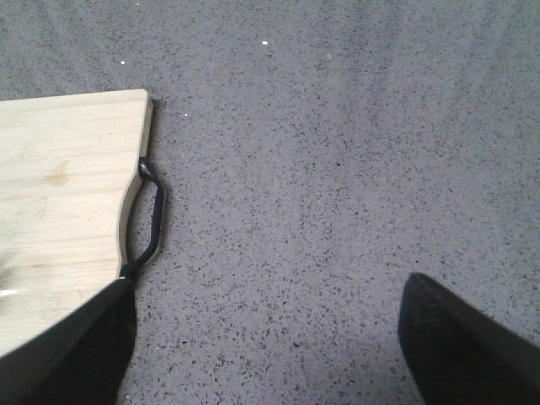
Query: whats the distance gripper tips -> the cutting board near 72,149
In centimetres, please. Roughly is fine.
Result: My estimate: 30 cm.
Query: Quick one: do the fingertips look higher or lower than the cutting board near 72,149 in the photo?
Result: In the photo, the fingertips appear lower than the cutting board near 72,149.
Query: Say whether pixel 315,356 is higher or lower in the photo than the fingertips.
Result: Pixel 315,356 is lower in the photo.
